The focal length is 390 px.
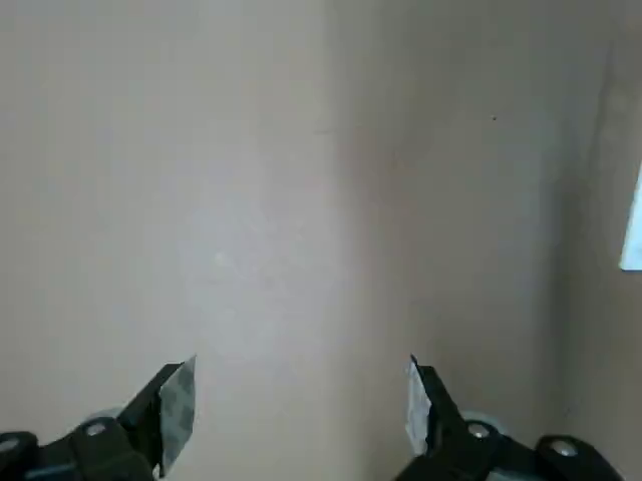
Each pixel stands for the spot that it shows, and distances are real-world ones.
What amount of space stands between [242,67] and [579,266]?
0.457 metres

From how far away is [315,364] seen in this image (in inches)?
19.82

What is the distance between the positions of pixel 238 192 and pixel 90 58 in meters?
0.211

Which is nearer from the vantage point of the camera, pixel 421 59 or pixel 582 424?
pixel 421 59

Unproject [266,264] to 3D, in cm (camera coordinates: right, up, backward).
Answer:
(-6.8, -2.2, -47.1)

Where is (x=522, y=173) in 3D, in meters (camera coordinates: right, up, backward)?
(0.228, 0.083, -0.443)

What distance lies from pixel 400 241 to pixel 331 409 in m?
0.246

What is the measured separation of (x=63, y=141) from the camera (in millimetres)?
438

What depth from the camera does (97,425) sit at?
0.098m

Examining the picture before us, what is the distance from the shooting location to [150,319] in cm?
49.0

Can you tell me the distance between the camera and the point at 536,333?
0.490 meters

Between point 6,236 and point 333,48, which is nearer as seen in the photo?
point 333,48

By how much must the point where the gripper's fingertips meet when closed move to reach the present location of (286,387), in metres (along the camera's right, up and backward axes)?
(-0.040, -0.136, -0.356)

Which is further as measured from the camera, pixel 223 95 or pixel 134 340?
pixel 134 340

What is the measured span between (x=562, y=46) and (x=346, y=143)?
0.250 metres

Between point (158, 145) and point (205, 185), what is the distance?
2.64 inches

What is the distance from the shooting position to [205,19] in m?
0.407

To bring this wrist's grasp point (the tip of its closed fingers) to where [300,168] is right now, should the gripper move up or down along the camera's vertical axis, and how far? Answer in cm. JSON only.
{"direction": "up", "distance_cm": 13.9}

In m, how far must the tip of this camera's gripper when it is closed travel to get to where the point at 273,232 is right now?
0.317

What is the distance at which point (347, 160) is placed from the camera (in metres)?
0.441

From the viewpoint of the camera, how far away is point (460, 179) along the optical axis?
44.5 centimetres

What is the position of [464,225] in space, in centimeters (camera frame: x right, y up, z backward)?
(16.8, 2.4, -45.8)

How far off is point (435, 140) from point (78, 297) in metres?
0.471

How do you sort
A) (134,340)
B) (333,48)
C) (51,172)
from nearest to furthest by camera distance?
(333,48)
(51,172)
(134,340)

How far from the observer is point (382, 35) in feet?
1.345

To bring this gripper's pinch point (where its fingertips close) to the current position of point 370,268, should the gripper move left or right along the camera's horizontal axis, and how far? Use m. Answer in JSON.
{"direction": "right", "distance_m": 0.066}

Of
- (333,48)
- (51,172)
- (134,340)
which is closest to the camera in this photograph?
(333,48)
